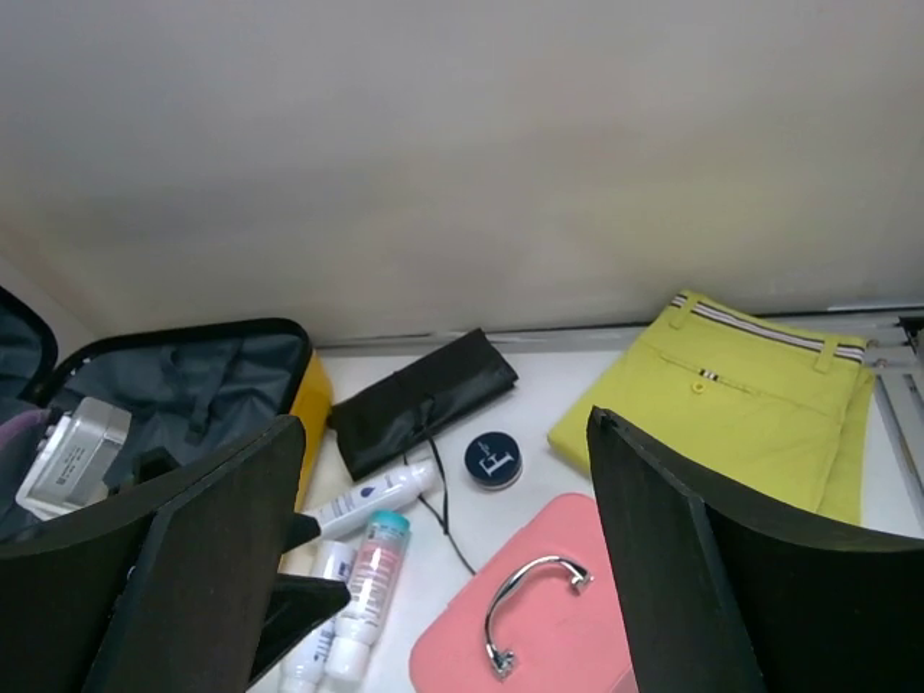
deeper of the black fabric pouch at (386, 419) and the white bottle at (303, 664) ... The black fabric pouch.
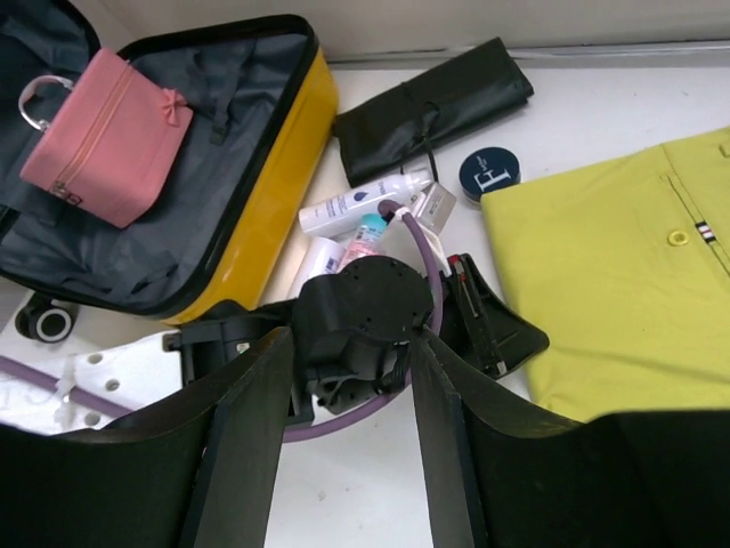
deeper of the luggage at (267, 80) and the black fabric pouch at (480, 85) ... The luggage.
